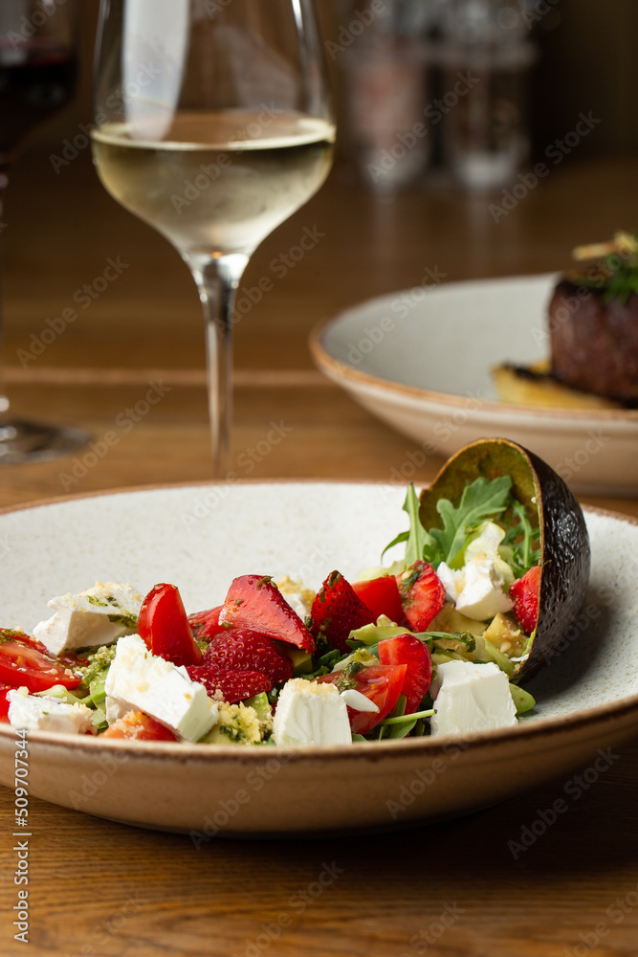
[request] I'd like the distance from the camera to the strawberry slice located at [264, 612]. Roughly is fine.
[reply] 630 millimeters
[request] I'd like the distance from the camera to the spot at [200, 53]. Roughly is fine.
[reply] 819 millimeters
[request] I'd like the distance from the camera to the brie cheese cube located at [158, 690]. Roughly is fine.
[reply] 578 millimeters
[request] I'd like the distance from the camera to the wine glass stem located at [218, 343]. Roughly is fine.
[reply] 892 millimeters
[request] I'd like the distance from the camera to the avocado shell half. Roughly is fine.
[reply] 660 millimeters
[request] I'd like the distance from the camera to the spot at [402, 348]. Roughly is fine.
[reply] 1163 millimeters
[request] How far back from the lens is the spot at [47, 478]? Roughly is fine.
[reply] 1005 millimeters
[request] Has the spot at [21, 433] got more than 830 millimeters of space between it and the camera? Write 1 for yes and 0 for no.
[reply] 1
